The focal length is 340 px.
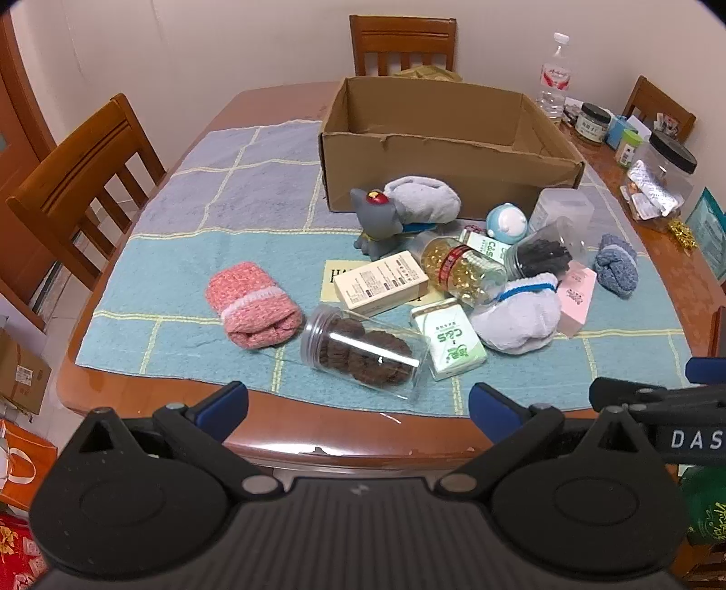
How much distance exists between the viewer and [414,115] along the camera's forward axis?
1.565 feet

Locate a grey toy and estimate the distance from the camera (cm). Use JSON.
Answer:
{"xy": [375, 222], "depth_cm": 30.9}

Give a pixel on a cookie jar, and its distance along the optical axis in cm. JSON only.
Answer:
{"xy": [363, 351], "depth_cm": 24.7}

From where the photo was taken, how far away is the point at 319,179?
17.36 inches

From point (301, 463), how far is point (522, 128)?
1.801 feet

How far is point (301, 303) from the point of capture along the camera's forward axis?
1.063 feet

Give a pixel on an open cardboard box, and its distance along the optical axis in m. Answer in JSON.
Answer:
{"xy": [444, 158], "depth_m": 0.314}

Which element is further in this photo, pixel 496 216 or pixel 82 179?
pixel 82 179

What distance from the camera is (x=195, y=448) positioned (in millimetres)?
70

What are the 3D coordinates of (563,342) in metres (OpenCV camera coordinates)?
(0.200, 0.037, 0.288)

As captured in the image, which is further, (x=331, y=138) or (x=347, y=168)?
(x=347, y=168)

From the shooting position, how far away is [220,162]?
0.483 metres

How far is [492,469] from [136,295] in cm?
40.0

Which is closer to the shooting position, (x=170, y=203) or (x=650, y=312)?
(x=650, y=312)

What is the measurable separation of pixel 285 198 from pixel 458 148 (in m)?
0.228

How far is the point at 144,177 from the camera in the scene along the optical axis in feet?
4.873

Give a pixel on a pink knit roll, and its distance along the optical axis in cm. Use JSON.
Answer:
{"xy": [254, 308], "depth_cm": 27.4}

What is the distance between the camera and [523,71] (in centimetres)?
100.2

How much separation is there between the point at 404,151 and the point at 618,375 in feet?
1.040

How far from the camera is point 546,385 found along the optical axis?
26.4cm

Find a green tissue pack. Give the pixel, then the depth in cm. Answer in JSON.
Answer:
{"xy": [448, 338], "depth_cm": 27.4}

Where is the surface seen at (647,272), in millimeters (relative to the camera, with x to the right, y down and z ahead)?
(394, -45, 336)
